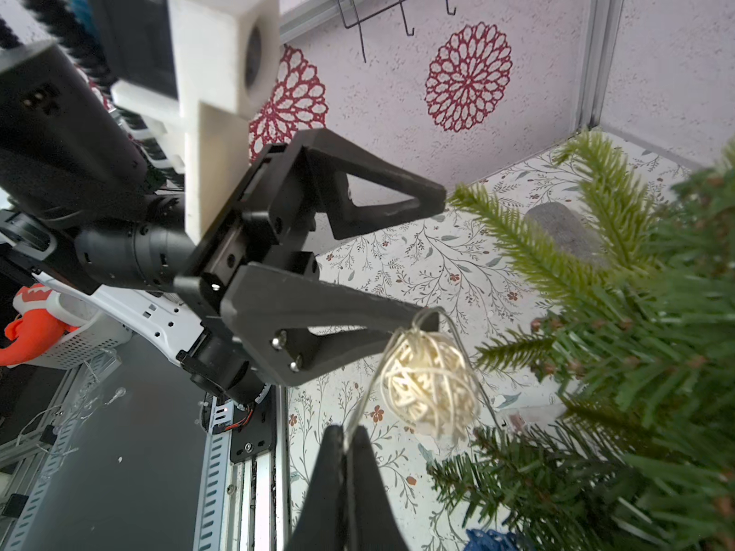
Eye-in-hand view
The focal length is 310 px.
1. Less than 34 cm between the lens and pixel (650, 53)? Reply YES or NO.
NO
2. Now determine: pixel (205, 416) or pixel (259, 362), which is farther from the camera?
pixel (205, 416)
3. Is pixel (647, 73) in front of pixel (376, 499), as seen from the camera? Reply YES or NO.
NO
4. How far do you reckon pixel (456, 112) is from pixel (205, 416)?
70.5 cm
5. I need the depth offset of pixel (456, 112) relative to pixel (130, 201), please.
48.9 cm
6. How much is the distance from pixel (376, 499) to pixel (647, 73)?
77.4 cm
